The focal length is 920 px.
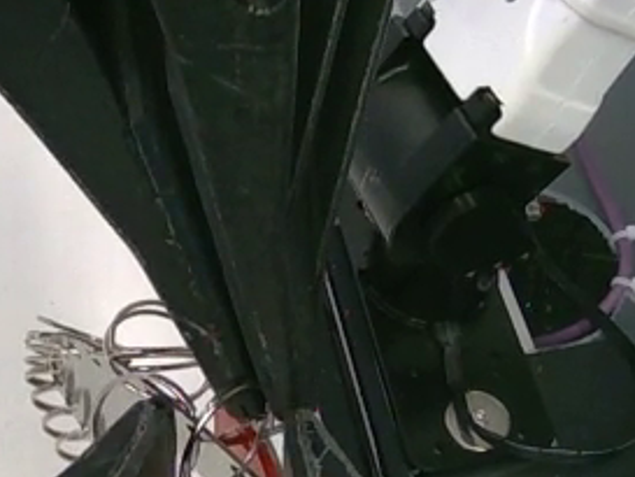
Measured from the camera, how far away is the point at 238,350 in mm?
144

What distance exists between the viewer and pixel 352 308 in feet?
1.496

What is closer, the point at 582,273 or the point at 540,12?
the point at 540,12

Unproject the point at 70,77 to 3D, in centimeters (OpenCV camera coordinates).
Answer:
(-3.1, -2.0, 11.4)

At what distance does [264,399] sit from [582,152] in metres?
0.420

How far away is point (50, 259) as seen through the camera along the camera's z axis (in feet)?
1.535

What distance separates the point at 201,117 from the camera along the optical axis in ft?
0.377

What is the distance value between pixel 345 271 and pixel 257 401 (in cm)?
31.5

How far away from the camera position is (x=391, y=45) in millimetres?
351

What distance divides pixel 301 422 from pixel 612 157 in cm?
44.0

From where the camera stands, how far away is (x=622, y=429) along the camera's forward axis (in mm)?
431

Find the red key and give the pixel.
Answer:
[250, 450]

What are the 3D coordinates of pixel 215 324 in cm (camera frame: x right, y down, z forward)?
(-1.6, 1.3, 13.9)

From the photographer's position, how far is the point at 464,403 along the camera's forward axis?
1.381 feet

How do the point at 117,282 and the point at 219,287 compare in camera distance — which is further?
the point at 117,282

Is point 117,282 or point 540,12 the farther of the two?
point 117,282

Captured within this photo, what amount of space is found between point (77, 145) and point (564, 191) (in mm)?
429

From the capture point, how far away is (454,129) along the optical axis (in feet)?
1.081
